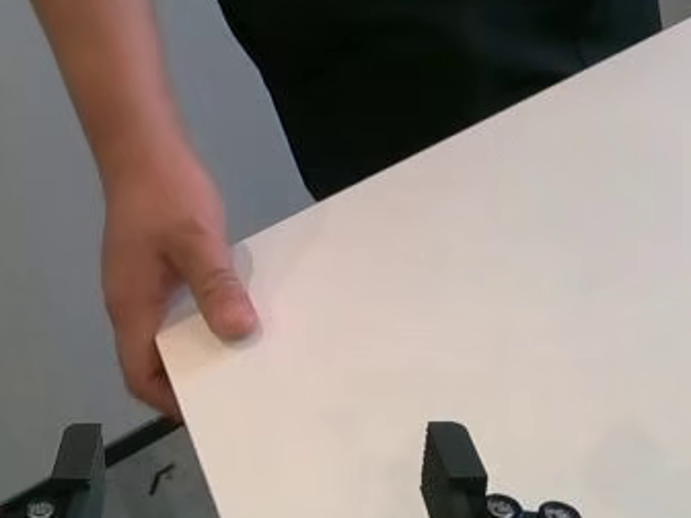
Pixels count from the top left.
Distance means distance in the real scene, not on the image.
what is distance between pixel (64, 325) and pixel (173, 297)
Close to 103.7 cm.
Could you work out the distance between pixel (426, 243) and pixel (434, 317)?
That's roughly 5.1 cm.
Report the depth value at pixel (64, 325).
Looks like 132.6 cm.
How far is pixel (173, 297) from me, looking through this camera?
About 37.3 cm.
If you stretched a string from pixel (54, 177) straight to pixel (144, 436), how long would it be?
Looks like 54.0 cm.
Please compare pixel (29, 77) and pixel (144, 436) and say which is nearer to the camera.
That would be pixel (29, 77).
